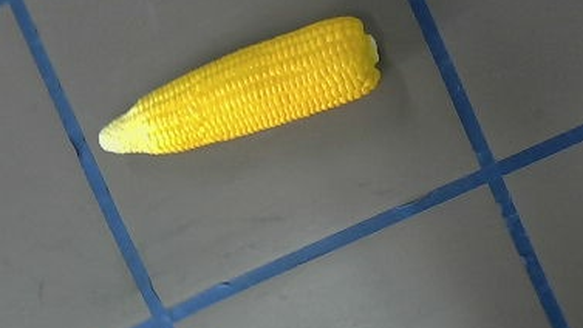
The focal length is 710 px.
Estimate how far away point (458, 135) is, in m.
0.456
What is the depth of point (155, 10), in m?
0.467
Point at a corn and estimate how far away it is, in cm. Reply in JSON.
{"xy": [313, 70], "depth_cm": 41.8}
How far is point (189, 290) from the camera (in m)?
0.479
